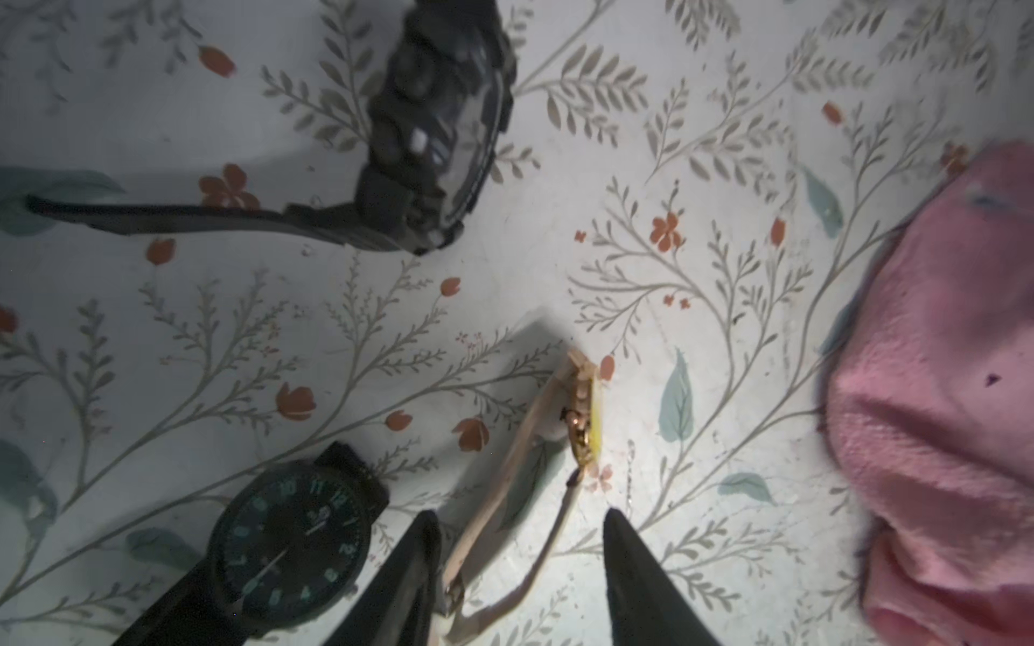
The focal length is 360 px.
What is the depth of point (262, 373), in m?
0.111
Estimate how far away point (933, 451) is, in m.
0.127
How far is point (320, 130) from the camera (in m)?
0.111
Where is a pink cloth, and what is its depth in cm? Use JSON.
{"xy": [931, 386], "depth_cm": 13.7}
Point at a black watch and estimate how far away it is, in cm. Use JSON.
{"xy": [288, 543], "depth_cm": 10.4}
